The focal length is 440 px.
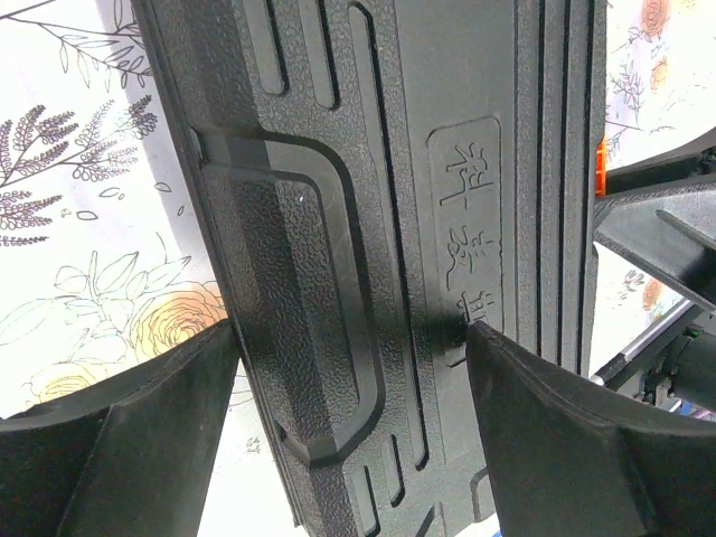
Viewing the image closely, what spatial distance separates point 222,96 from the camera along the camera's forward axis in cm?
9.1

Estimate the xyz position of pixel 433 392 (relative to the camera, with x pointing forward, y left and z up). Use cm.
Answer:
(14.2, -2.4, -3.8)

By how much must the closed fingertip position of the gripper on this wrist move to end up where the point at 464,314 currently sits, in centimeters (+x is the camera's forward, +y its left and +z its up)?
(-0.8, -3.8, 0.6)

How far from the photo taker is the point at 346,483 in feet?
0.429

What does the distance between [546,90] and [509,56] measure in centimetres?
2.0

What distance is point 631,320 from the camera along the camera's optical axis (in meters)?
0.341

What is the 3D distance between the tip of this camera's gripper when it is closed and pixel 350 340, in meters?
0.030

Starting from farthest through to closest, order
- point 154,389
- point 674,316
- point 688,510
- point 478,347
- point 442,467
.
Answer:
point 674,316 > point 442,467 > point 478,347 > point 154,389 > point 688,510

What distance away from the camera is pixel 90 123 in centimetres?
13.2

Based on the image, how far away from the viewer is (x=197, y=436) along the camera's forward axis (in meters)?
0.110

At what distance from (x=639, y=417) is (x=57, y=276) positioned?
0.521 feet

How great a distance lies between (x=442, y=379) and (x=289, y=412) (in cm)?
5.2

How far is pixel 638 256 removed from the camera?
0.631 ft

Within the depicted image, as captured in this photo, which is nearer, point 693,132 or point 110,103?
point 110,103

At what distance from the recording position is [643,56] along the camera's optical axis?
264 millimetres

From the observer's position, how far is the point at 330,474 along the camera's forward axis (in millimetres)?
128

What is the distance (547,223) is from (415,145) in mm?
64

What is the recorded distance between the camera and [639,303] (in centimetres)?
34.2

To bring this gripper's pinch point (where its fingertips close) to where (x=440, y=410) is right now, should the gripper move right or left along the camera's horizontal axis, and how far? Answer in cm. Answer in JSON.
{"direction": "right", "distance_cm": 3.0}

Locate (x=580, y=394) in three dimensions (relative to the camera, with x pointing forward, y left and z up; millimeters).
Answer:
(84, -43, -23)

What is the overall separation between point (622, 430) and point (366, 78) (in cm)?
8.7

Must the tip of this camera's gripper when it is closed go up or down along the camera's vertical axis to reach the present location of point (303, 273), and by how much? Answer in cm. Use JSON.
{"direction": "up", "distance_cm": 1.9}

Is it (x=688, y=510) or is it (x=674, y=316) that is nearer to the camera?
(x=688, y=510)

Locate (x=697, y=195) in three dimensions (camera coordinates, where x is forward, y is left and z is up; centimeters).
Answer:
(18.2, -14.3, 3.4)

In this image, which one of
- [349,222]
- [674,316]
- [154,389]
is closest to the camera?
[154,389]

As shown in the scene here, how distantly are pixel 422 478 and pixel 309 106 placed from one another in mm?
125

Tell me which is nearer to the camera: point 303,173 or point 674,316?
point 303,173
